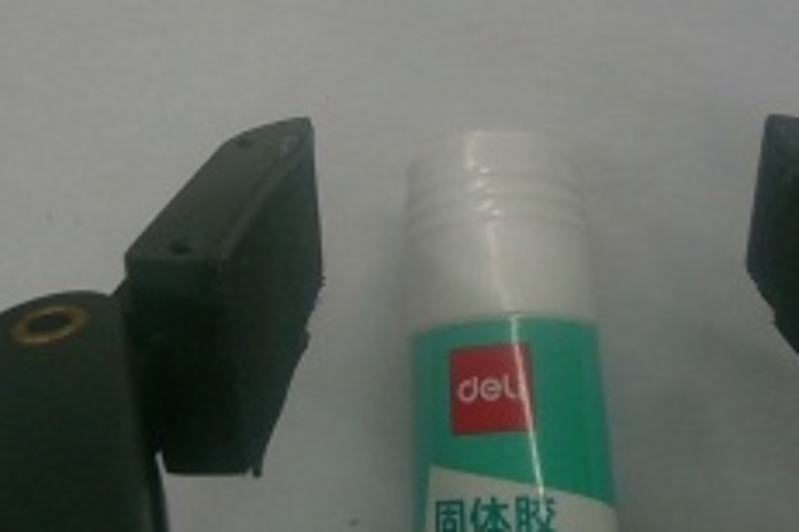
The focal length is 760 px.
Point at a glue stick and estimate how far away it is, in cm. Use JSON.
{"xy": [513, 478], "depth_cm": 8.2}
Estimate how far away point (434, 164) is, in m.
0.101
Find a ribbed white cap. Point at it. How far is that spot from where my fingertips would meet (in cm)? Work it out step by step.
Where the fingertips would meet: at (542, 219), depth ≈ 11.2 cm
Ribbed white cap: at (496, 219), depth ≈ 9.6 cm
Forward = object depth − fingertip depth = 9.6 − 11.2 = -1.6 cm
Right of the fingertips ≈ -0.7 cm
Down from the fingertips ≈ -0.1 cm
Total distance = √(forward² + right² + down²) = √((-1.6)² + (-0.7)² + (-0.1)²) = 1.7 cm
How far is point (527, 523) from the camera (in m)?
0.081
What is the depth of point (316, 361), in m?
0.115
